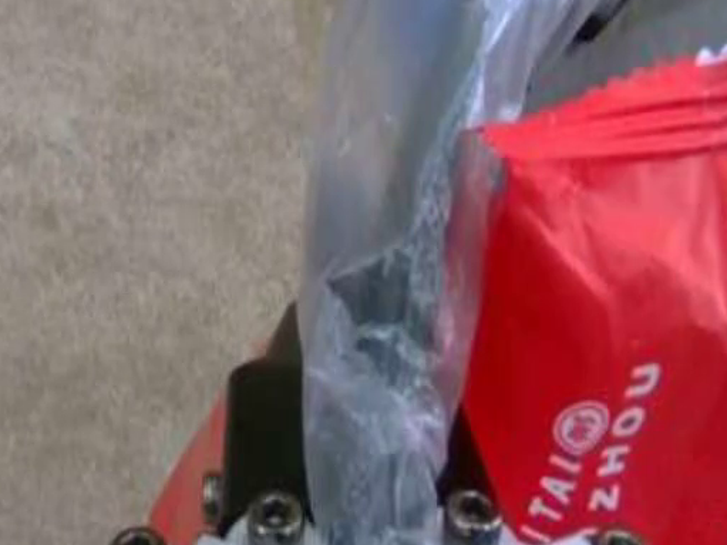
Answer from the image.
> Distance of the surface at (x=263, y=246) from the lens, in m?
Somewhere near 0.617 m.
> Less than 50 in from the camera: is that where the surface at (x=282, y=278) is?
Yes
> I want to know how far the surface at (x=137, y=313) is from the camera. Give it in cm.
Estimated at 52.9 cm.
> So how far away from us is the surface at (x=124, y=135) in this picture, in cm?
Looks like 60.9 cm.
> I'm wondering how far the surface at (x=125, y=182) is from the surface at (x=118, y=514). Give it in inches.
9.1 in or so.
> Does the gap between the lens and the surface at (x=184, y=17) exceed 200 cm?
No
